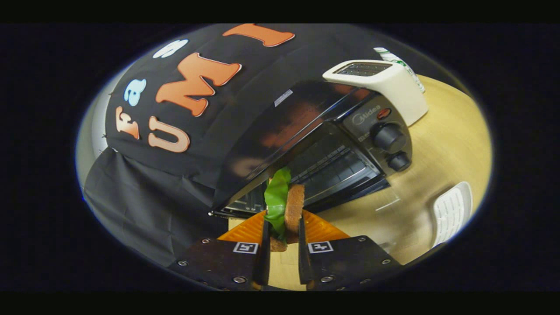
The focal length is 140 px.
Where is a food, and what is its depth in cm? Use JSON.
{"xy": [285, 232], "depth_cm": 11.5}
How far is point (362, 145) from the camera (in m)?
0.127
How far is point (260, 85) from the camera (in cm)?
50.4
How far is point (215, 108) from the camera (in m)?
0.562
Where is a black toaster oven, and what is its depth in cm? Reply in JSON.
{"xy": [329, 132], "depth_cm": 12.0}
